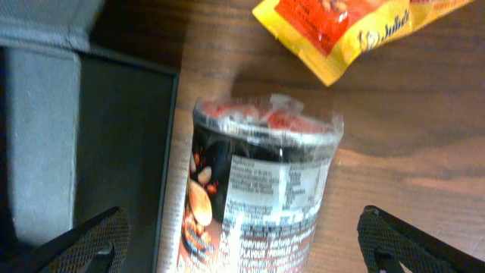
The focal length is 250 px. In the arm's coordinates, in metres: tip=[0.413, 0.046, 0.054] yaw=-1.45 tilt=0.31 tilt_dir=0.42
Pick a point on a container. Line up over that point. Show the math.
Container: pixel (265, 146)
Spot straight below the gripper: (239, 225)
Gap right in the image ≈ 0.009 m
Gap up in the image ≈ 0.032 m
Image right, in the arm's axes = (cos(yaw), sin(yaw)) = (cos(-1.45), sin(-1.45)) = (0.121, -0.993)
Image up, in the arm's axes = (-sin(yaw), cos(yaw)) = (0.993, 0.121)
Move = gap right · image right + gap up · image up = 0.009 · (0.121, -0.993) + 0.032 · (0.993, 0.121) = (0.033, -0.005) m
Target = tip + move = (0.413, 0.046) + (0.033, -0.005) = (0.446, 0.041) m
Length of the move = √(0.033² + (-0.005)²) = 0.033 m
Lined up already (within 0.02 m)? 0.033 ≥ 0.02, so no
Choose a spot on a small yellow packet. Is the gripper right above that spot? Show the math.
Small yellow packet: pixel (329, 29)
Spot straight below the gripper: (239, 225)
Gap right in the image ≈ 0.038 m
Gap up in the image ≈ 0.082 m
Image right, in the arm's axes = (cos(yaw), sin(yaw)) = (cos(-1.45), sin(-1.45)) = (0.121, -0.993)
Image up, in the arm's axes = (-sin(yaw), cos(yaw)) = (0.993, 0.121)
Move = gap right · image right + gap up · image up = 0.038 · (0.121, -0.993) + 0.082 · (0.993, 0.121) = (0.086, -0.028) m
Target = tip + move = (0.413, 0.046) + (0.086, -0.028) = (0.499, 0.018) m
Length of the move = √(0.086² + (-0.028)²) = 0.090 m
Lined up (within 0.02 m)? 0.090 ≥ 0.02, so no
